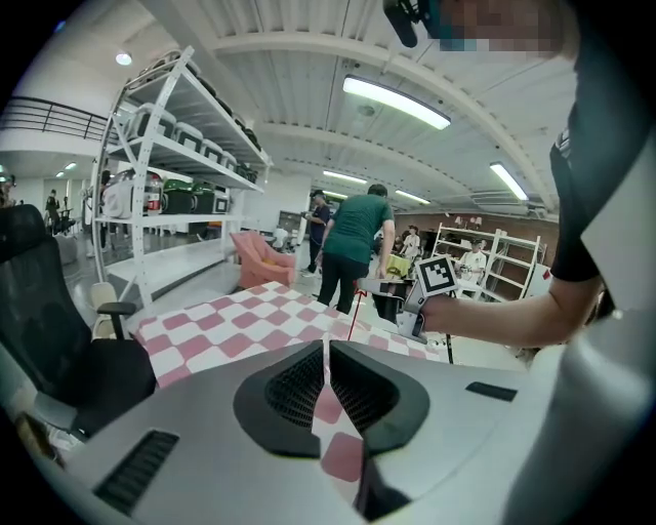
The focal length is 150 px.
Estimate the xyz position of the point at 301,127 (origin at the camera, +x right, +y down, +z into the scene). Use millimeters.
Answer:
(-488, -2692, 2458)

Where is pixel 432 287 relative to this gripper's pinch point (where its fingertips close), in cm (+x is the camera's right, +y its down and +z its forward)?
(17.0, -1.3, 12.2)

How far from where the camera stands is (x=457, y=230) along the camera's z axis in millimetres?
3411

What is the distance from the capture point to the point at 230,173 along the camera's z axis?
1211 mm

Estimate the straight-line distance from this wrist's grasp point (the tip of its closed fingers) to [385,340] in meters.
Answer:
0.486

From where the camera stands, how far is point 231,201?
2232 mm

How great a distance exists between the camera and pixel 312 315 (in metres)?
0.579

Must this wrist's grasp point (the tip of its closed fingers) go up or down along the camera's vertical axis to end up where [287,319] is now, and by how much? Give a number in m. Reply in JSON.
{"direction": "down", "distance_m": 0.143}

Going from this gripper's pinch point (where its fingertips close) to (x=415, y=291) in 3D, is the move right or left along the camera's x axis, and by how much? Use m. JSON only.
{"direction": "right", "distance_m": 0.146}

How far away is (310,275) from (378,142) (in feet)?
9.959

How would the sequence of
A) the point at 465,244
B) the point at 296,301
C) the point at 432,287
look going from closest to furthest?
the point at 432,287, the point at 296,301, the point at 465,244

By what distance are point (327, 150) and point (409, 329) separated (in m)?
4.247

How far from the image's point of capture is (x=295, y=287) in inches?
101.13

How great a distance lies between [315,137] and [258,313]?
11.009ft

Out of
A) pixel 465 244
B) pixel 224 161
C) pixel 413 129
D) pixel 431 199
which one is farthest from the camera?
pixel 431 199

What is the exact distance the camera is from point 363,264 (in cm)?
116.6

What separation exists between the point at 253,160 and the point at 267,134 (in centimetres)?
167.3

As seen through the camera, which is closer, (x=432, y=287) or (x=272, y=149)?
(x=432, y=287)

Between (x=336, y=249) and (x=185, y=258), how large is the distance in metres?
1.323

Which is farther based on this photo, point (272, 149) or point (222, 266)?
point (272, 149)

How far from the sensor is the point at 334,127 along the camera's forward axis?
2.347m

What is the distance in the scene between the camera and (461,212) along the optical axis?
367.1 centimetres

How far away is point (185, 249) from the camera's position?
1280 mm

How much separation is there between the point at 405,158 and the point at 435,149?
2.366ft

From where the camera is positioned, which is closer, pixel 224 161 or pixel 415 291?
pixel 415 291

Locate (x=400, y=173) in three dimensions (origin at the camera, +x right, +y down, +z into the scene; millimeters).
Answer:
(1979, -2429, 3600)

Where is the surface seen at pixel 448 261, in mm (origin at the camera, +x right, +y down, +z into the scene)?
(211, -3, 229)
